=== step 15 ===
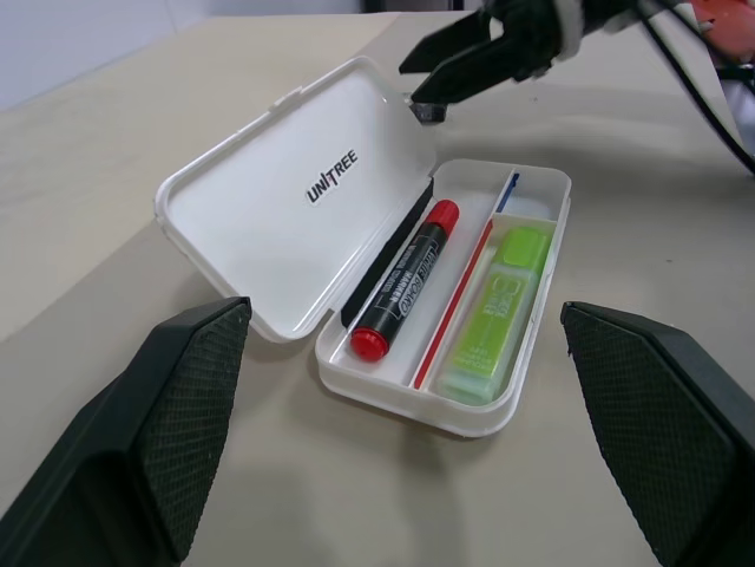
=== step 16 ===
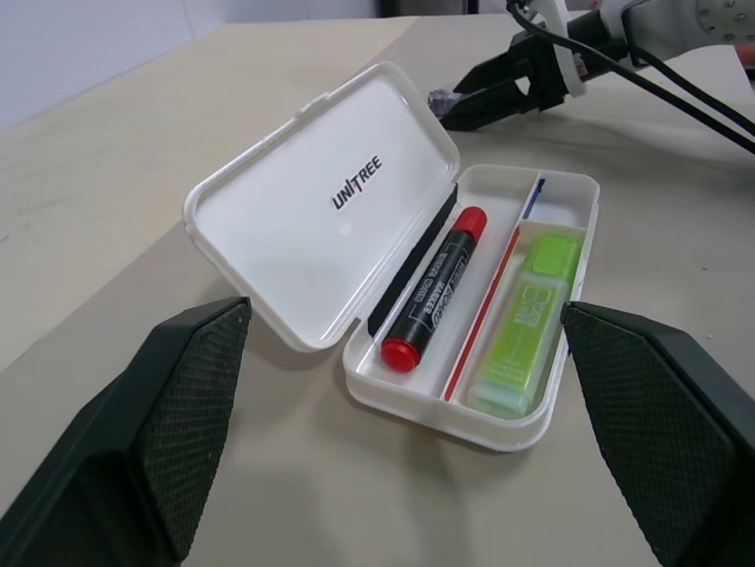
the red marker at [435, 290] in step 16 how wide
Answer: roughly 0.7 inches
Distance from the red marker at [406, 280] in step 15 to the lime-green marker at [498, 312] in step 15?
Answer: roughly 2.0 inches
